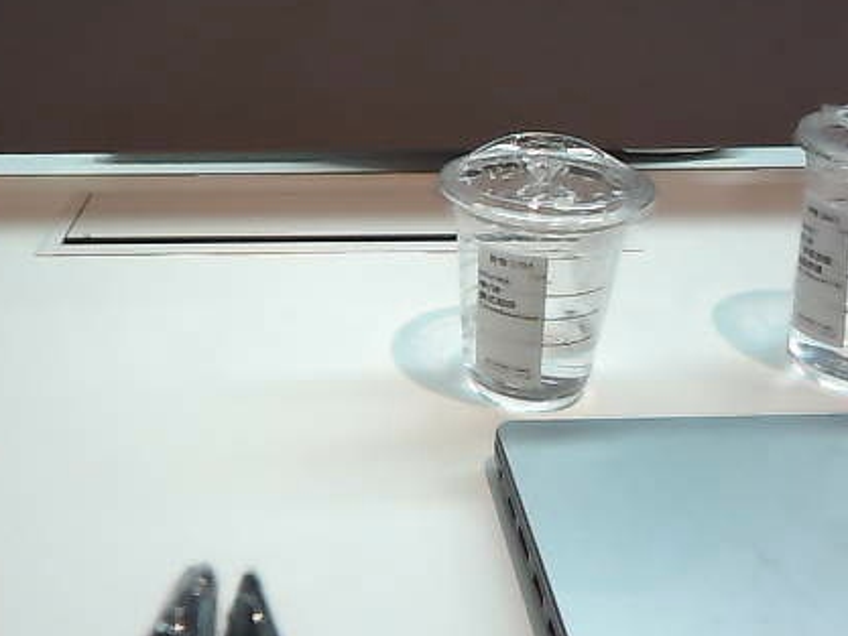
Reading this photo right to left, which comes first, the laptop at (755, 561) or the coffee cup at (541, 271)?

the laptop

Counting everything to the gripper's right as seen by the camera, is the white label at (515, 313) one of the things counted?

yes

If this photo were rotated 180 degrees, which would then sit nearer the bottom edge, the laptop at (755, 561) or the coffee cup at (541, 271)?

the coffee cup

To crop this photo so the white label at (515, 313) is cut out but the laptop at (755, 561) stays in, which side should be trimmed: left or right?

left

